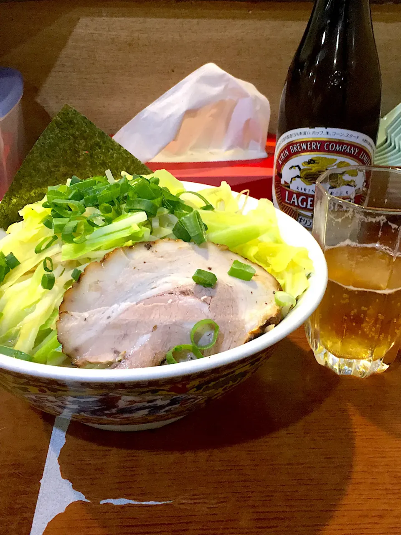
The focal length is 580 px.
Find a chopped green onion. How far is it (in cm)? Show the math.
Pixel: (181, 350)
Opposite edges: (166, 356), (198, 349)
Size in pixels = √((198 − 166)² + (356 − 349)²) = 33 px
Real size ≈ 1.6 cm
Depth = focal length × real size ÷ size in pixels = 580 × 1.6 ÷ 33 = 28.1 cm
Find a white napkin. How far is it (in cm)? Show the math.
Pixel: (200, 121)
Opposite edges: (114, 138), (269, 108)
Size in pixels = √((269 − 114)² + (138 − 108)²) = 158 px
Real size ≈ 15.5 cm
Depth = focal length × real size ÷ size in pixels = 580 × 15.5 ÷ 158 = 56.9 cm
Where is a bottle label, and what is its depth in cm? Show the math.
Pixel: (312, 163)
Opposite edges: (272, 197), (368, 136)
Size in pixels = √((368 − 272)² + (197 − 136)²) = 114 px
Real size ≈ 8.4 cm
Depth = focal length × real size ÷ size in pixels = 580 × 8.4 ÷ 114 = 42.7 cm
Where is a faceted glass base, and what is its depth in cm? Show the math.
Pixel: (345, 363)
Opposite edges: (309, 344), (385, 370)
Size in pixels = √((385 − 309)² + (370 − 344)²) = 80 px
Real size ≈ 5.2 cm
Depth = focal length × real size ÷ size in pixels = 580 × 5.2 ÷ 80 = 37.7 cm
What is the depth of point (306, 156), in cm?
43.1
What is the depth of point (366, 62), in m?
0.483
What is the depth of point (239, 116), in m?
0.574
